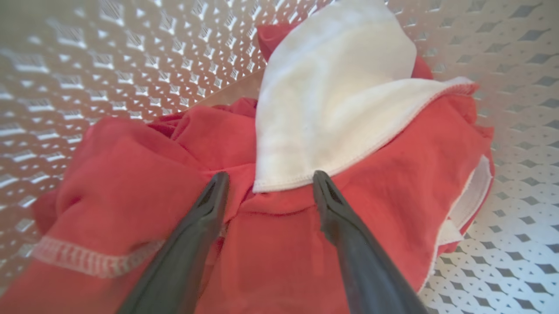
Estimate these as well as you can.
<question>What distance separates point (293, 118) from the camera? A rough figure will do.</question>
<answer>4 inches.</answer>
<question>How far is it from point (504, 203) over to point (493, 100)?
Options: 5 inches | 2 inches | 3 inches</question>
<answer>3 inches</answer>
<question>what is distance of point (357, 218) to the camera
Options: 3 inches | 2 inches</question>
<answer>3 inches</answer>
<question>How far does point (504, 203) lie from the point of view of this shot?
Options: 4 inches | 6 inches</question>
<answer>6 inches</answer>
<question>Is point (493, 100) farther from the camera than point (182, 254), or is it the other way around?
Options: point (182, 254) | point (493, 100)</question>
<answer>point (493, 100)</answer>
